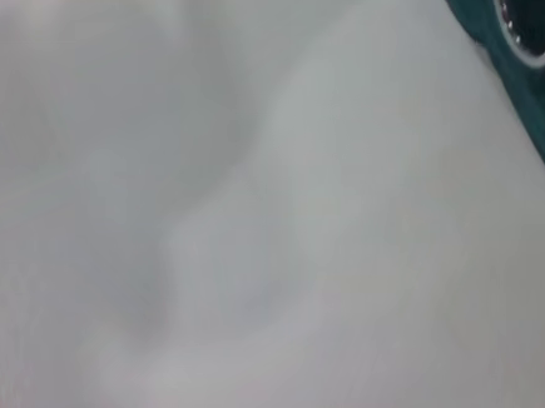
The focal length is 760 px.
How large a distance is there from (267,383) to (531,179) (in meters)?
0.11

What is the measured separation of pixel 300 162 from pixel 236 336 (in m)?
0.07

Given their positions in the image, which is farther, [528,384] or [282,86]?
[282,86]

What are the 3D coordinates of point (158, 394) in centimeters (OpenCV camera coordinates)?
(-3.7, 6.3, 25.0)

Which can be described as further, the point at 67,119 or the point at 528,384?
the point at 67,119

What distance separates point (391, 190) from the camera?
0.26m

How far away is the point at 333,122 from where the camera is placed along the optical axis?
282 mm

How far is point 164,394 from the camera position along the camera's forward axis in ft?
0.82

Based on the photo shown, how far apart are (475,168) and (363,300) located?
6.0 centimetres

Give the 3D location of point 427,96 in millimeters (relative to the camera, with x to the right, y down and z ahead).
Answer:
(57, -39, 276)

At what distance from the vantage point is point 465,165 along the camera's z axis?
0.26 metres

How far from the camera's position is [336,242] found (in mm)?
258

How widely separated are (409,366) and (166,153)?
0.416ft

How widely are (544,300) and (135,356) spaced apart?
135 millimetres

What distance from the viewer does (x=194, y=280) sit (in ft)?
0.87

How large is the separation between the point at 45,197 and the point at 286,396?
0.421 feet

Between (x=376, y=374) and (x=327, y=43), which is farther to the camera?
(x=327, y=43)

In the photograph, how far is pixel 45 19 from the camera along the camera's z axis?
35.1cm

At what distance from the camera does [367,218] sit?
0.848 feet

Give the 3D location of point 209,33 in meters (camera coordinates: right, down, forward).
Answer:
(-0.026, -0.071, 0.322)

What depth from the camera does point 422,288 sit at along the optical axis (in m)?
0.24
